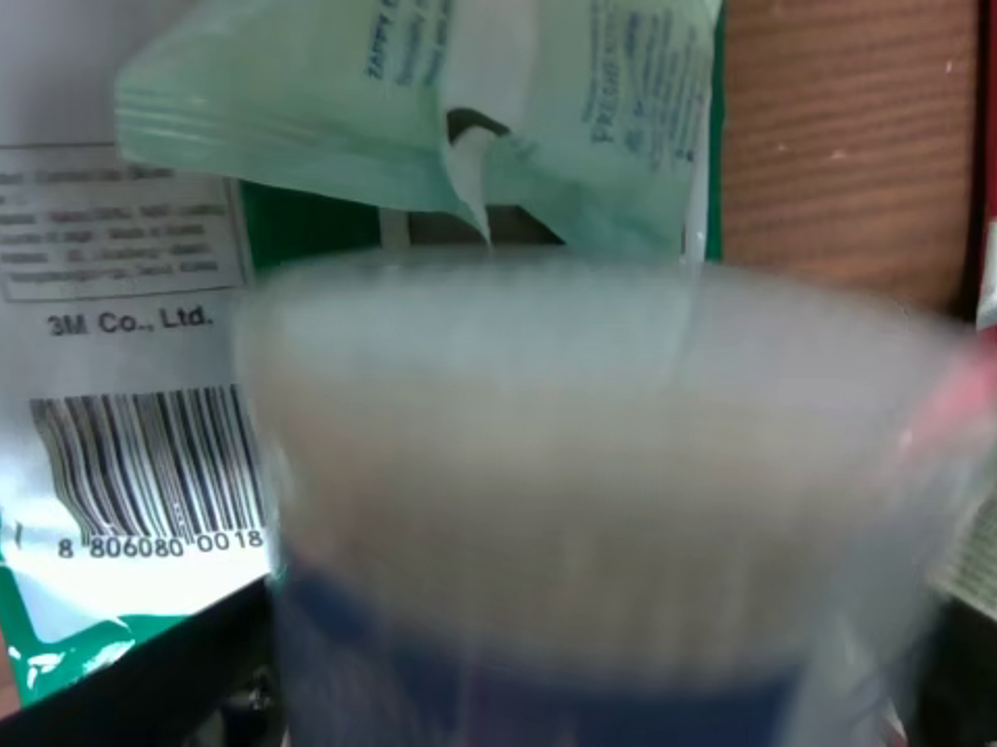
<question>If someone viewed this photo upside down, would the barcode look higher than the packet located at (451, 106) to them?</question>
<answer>Yes.</answer>
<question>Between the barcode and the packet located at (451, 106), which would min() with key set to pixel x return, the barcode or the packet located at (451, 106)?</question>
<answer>The barcode.</answer>
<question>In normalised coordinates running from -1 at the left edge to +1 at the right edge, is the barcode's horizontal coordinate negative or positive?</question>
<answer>Negative.</answer>
